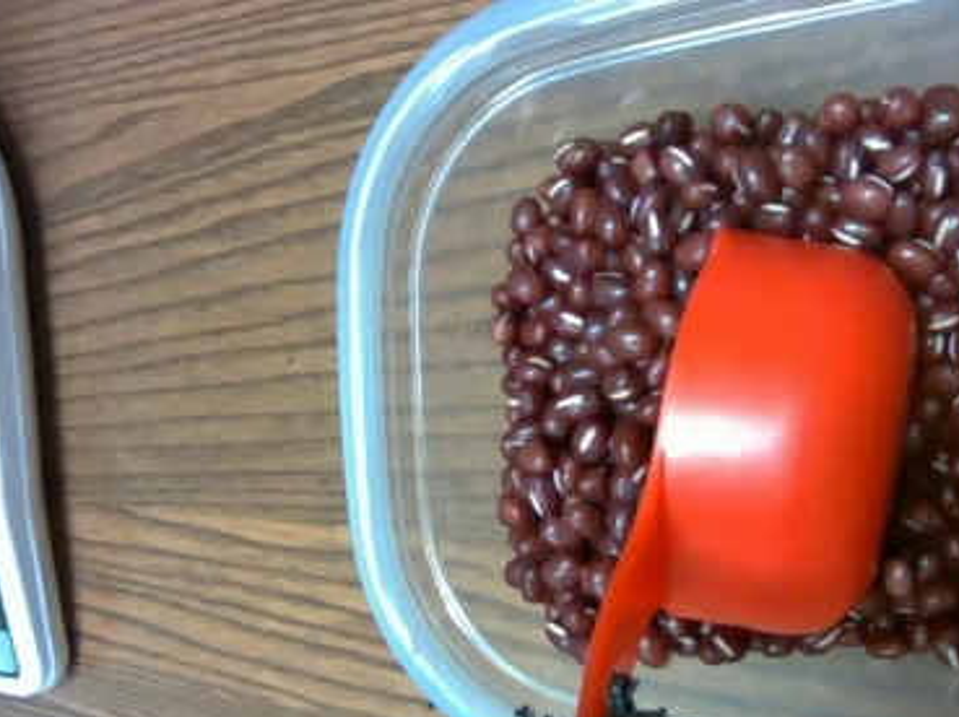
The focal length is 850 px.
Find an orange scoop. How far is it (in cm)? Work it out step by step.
Pixel: (752, 549)
Opposite edges: (648, 472), (880, 538)
Apparent size = √((880 - 648)² + (538 - 472)²) = 241 px
Actual size ≈ 3.5 cm
Distance from the camera = focal length × actual size / apparent size = 850 × 3.5 / 241 = 12.3 cm
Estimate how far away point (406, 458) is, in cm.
22.0
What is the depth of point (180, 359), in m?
0.250
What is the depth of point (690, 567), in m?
0.118
